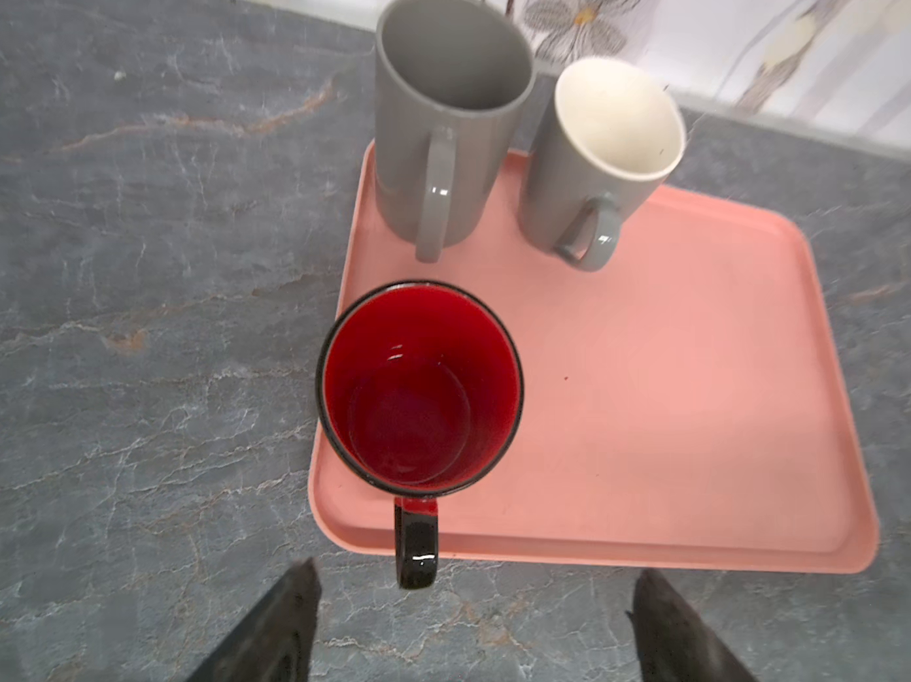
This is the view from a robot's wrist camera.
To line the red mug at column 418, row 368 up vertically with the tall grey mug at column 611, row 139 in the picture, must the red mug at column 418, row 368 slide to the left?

no

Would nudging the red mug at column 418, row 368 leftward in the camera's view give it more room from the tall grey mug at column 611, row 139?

yes

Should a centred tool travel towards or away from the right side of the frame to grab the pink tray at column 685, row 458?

towards

